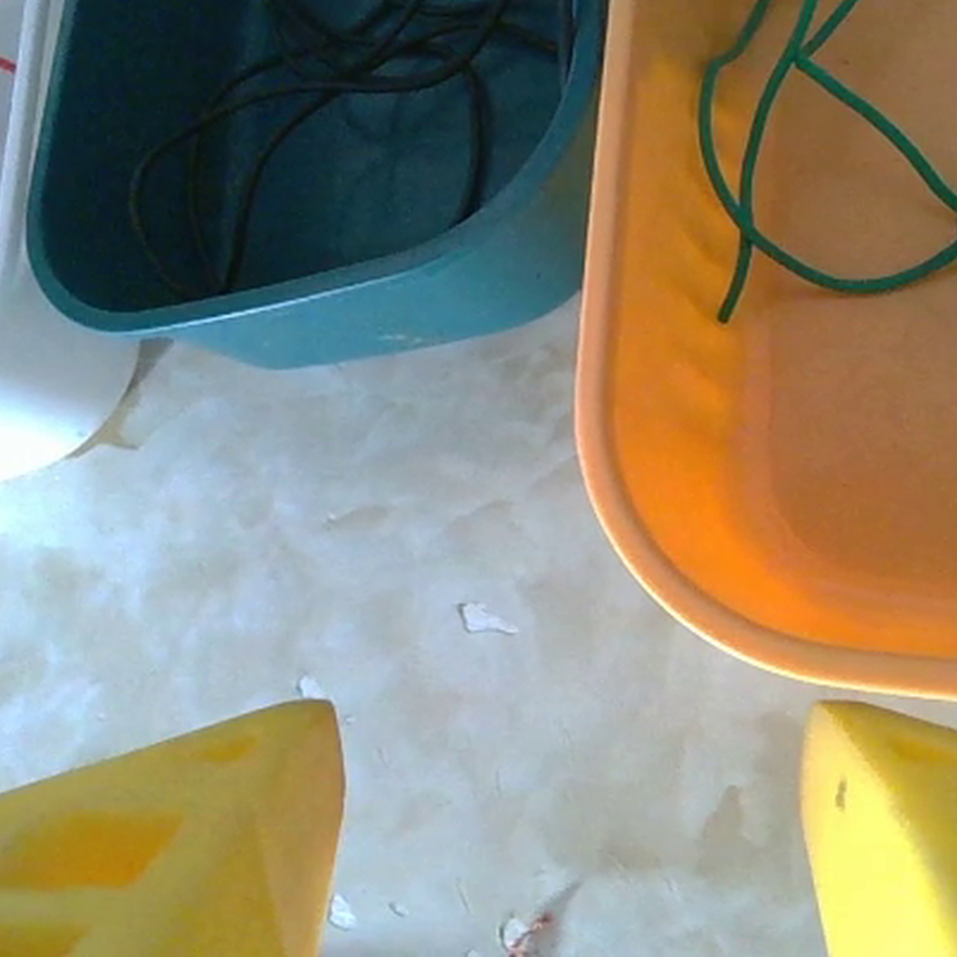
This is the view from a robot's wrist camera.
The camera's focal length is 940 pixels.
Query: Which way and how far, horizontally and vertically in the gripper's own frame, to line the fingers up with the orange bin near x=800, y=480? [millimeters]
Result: right: 54 mm / down: 39 mm
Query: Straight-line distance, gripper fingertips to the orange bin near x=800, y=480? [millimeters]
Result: 134 mm
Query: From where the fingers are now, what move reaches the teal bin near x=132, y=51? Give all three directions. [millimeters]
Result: left: 134 mm / up: 43 mm / forward: 238 mm
